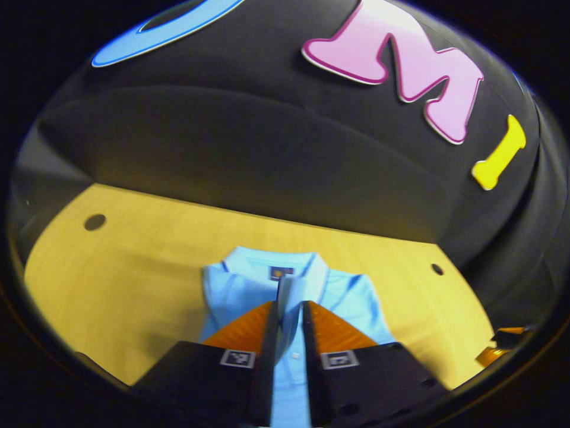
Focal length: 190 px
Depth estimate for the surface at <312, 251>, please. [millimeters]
Close to 328 mm.

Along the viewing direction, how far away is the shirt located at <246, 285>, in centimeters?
Roughly 23.0 cm from the viewpoint.

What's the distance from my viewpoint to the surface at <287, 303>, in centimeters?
It's 12.6 cm away.

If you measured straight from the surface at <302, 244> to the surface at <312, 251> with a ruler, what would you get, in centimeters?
My estimate is 2.3 cm.

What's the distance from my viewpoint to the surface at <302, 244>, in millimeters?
Its depth is about 339 mm.

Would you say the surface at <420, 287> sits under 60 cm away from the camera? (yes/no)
yes

